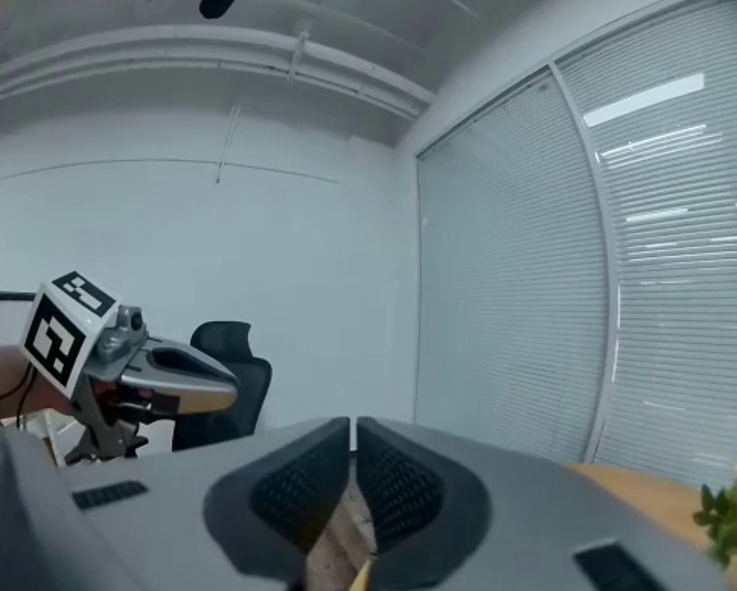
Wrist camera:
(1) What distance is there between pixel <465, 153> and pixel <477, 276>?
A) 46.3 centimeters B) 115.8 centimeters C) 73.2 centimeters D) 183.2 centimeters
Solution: C
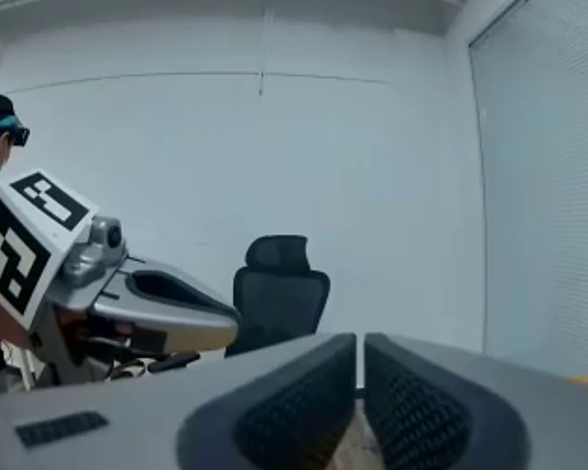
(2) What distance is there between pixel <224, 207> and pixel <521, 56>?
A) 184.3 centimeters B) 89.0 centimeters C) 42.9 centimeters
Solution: A
